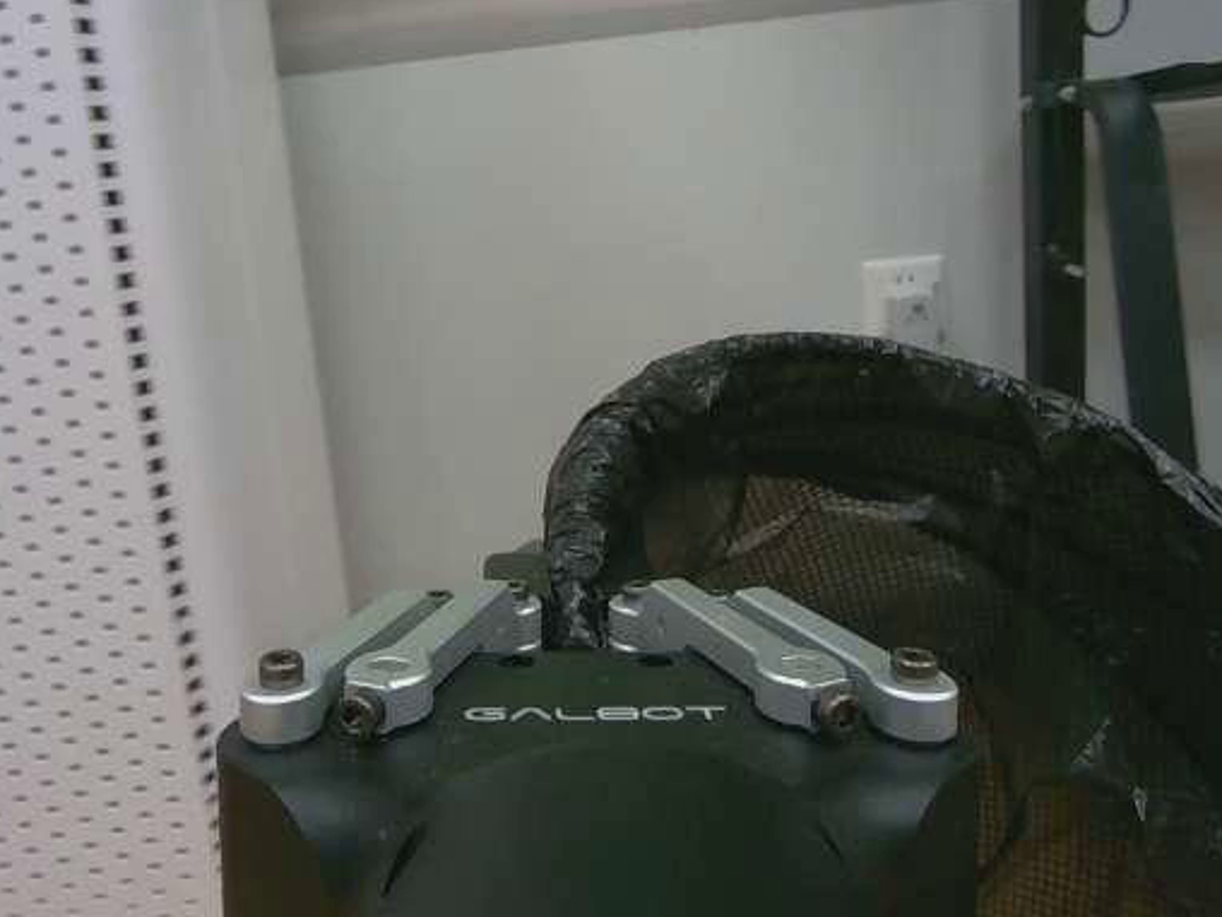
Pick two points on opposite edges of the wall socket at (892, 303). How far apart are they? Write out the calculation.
True size ≈ 8.0 cm
Edges: (864, 303), (944, 303)
Apparent size = 944 - 864 = 80 px
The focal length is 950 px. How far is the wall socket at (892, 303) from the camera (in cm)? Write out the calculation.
Distance = focal length · true size / apparent size = 950 · 8.0 / 80 = 95.0 cm
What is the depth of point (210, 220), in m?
0.53
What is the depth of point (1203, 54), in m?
0.95
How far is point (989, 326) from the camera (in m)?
1.00
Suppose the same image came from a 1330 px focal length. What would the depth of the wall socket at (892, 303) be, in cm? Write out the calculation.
Distance = focal length · true size / apparent size = 1330 · 8.0 / 80 = 133.0 cm
